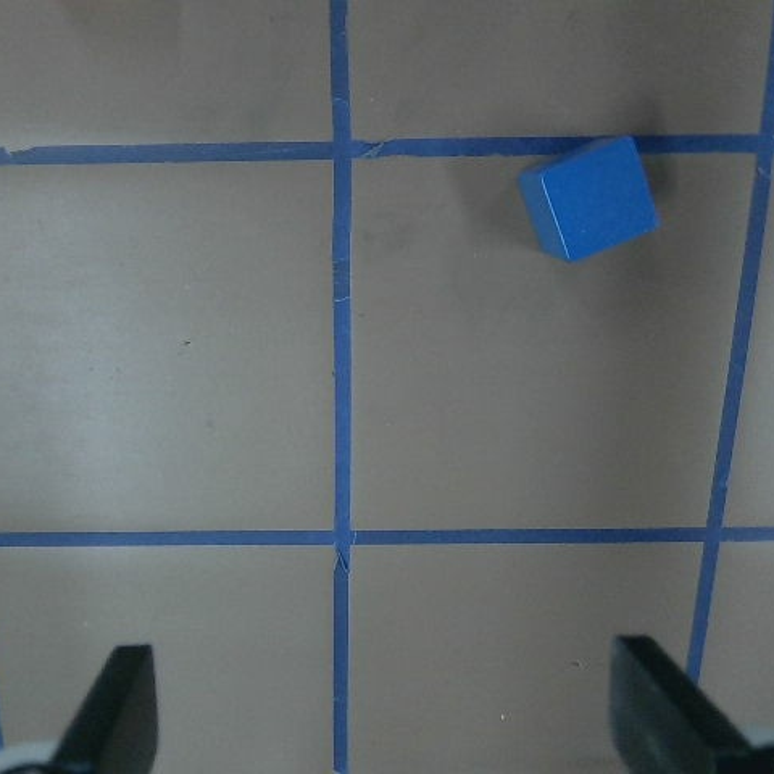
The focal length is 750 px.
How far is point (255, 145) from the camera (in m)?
0.423
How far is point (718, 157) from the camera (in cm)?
42.1
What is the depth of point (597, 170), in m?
0.374
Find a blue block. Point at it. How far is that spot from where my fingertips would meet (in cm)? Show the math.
Where the fingertips would meet: at (377, 657), depth ≈ 16.0 cm
Blue block: at (589, 200), depth ≈ 37.7 cm
Forward = object depth - fingertip depth = 37.7 - 16.0 = 21.7 cm
Right of the fingertips ≈ 12.2 cm
Down from the fingertips ≈ -15.1 cm
Distance = sqrt(forward^2 + right^2 + down^2) = sqrt(21.7^2 + 12.2^2 + (-15.1)^2) = 29.1 cm
